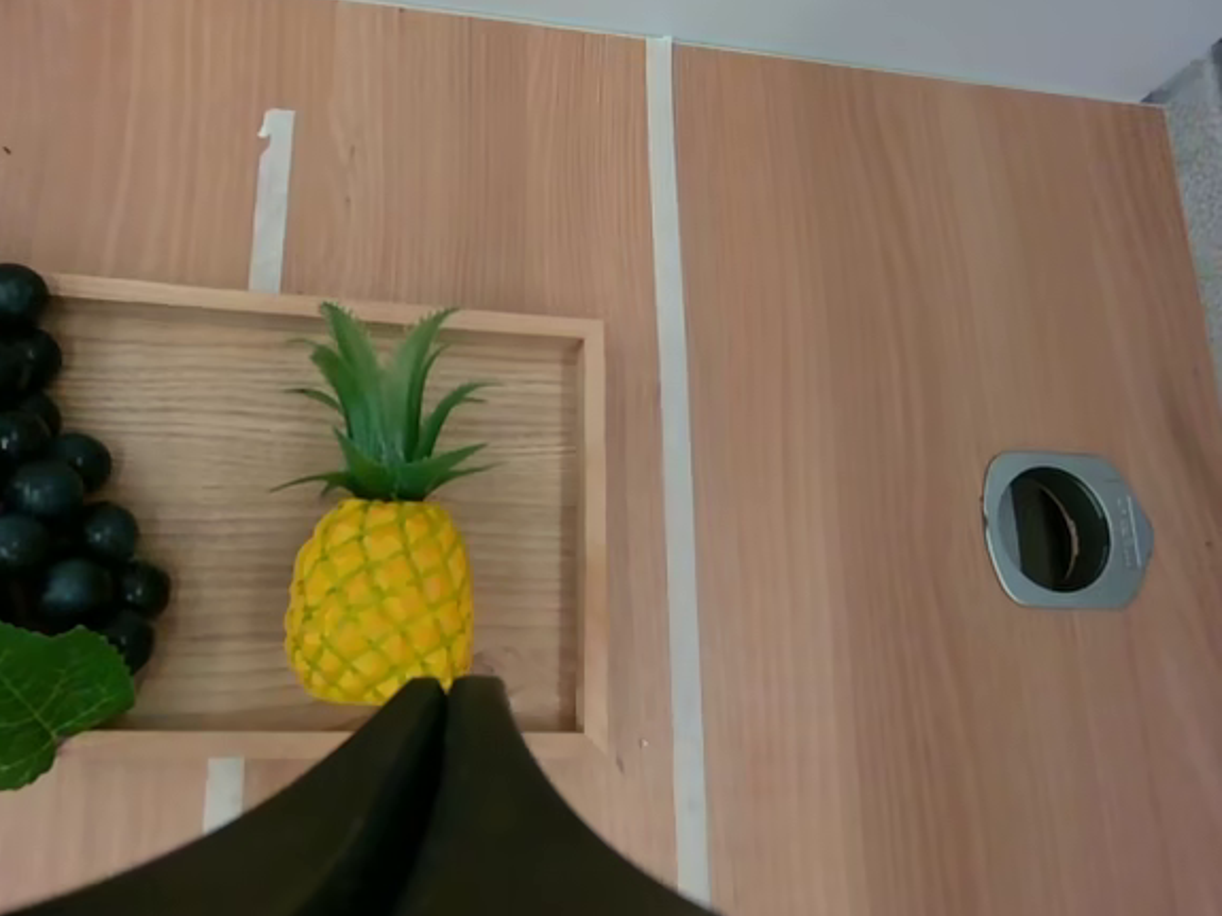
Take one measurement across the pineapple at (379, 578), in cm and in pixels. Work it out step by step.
Physical span ≈ 10.9 cm
Edges: (373, 701), (390, 357)
Span in the image = √((390 − 373)² + (701 − 357)²) = 344 px
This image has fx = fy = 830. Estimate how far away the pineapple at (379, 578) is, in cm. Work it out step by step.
Depth = focal length × physical span ÷ span in the image = 830 × 10.9 ÷ 344 = 26.3 cm
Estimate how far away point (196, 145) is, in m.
0.334
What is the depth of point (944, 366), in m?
0.370
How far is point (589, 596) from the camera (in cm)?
29.7
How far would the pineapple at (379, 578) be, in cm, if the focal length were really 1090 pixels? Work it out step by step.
Depth = focal length × physical span ÷ span in the image = 1090 × 10.9 ÷ 344 = 34.5 cm
